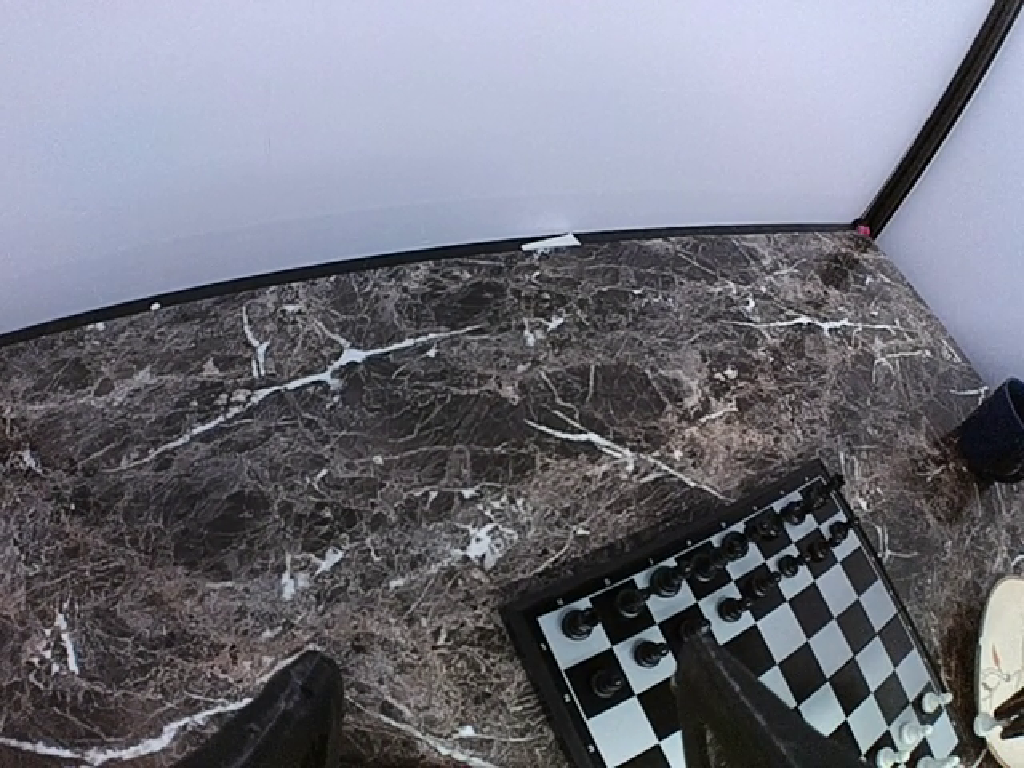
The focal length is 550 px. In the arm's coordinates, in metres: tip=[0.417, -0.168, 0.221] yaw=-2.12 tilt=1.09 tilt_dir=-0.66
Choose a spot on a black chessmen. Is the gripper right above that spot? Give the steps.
Black chessmen: at (578, 623)
Where the gripper would land: (433, 722)
Offset right in the image ≈ 0.073 m
Offset up in the image ≈ 0.052 m
Image right, in the arm's axes = (cos(yaw), sin(yaw)) = (cos(-2.12), sin(-2.12)) = (-0.522, -0.853)
Image up, in the arm's axes = (-sin(yaw), cos(yaw)) = (0.853, -0.522)
Move = offset right × image right + offset up × image up = 0.073 × (-0.522, -0.853) + 0.052 × (0.853, -0.522) = (0.006, -0.089) m
New position = tip + move = (0.417, -0.168) + (0.006, -0.089) = (0.423, -0.257) m
Length of the move = √(0.006² + (-0.089)²) = 0.089 m
Lined up (within 0.02 m)? 0.089 ≥ 0.02, so no
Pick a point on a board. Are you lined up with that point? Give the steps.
Board: at (829, 640)
Where the gripper would land: (433, 722)
Offset right in the image ≈ 0.258 m
Offset up in the image ≈ 0.029 m
Image right, in the arm's axes = (cos(yaw), sin(yaw)) = (cos(-2.12), sin(-2.12)) = (-0.522, -0.853)
Image up, in the arm's axes = (-sin(yaw), cos(yaw)) = (0.853, -0.522)
Move = offset right × image right + offset up × image up = 0.258 × (-0.522, -0.853) + 0.029 × (0.853, -0.522) = (-0.110, -0.235) m
New position = tip + move = (0.417, -0.168) + (-0.110, -0.235) = (0.307, -0.403) m
Length of the move = √((-0.110)² + (-0.235)²) = 0.259 m
Lined up (within 0.02 m)? 0.259 ≥ 0.02, so no
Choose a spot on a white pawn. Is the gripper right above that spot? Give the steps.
White pawn: at (930, 696)
Where the gripper would land: (433, 722)
Offset right in the image ≈ 0.353 m
Offset up in the image ≈ -0.033 m, after correcting for the viewing angle (in raw pixels, the point is above the landing spot)
Image right, in the arm's axes = (cos(yaw), sin(yaw)) = (cos(-2.12), sin(-2.12)) = (-0.522, -0.853)
Image up, in the arm's axes = (-sin(yaw), cos(yaw)) = (0.853, -0.522)
Move = offset right × image right + offset up × image up = 0.353 × (-0.522, -0.853) + (-0.033) × (0.853, -0.522) = (-0.212, -0.284) m
New position = tip + move = (0.417, -0.168) + (-0.212, -0.284) = (0.205, -0.452) m
Length of the move = √((-0.212)² + (-0.284)²) = 0.354 m
Lined up (within 0.02 m)? 0.354 ≥ 0.02, so no
